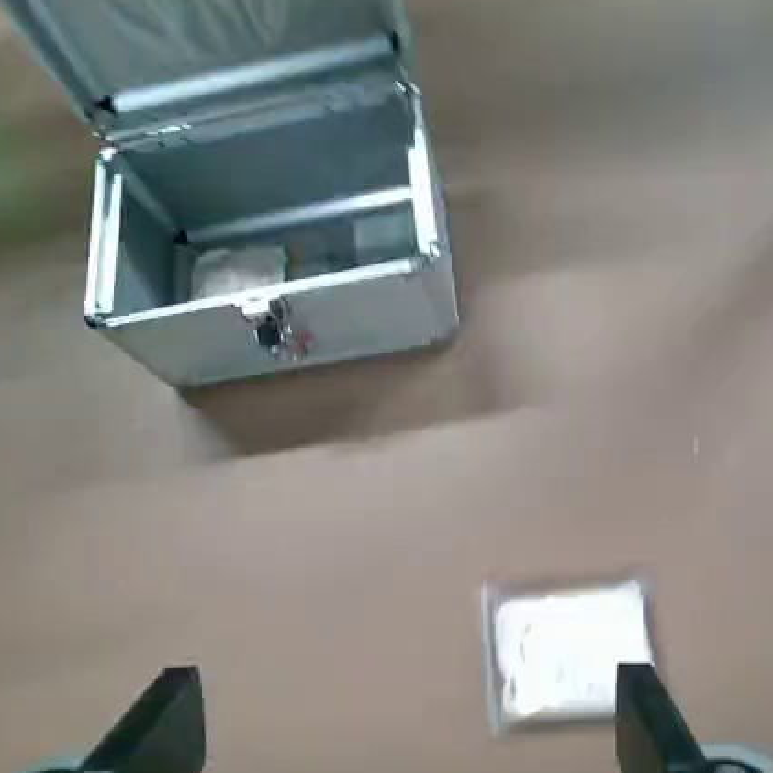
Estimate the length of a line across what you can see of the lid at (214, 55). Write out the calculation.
Real span ≈ 24.8 cm
Opposite edges: (41, 55), (395, 55)
Apparent span = 395 - 41 = 354 px
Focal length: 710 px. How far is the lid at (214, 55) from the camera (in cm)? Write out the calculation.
Distance = focal length * real span / apparent span = 710 * 24.8 / 354 = 49.7 cm
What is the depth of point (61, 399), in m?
0.609
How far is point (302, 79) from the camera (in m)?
0.528
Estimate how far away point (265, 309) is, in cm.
47.3
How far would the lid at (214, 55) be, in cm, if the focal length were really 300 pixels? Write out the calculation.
Distance = focal length * real span / apparent span = 300 * 24.8 / 354 = 21.0 cm
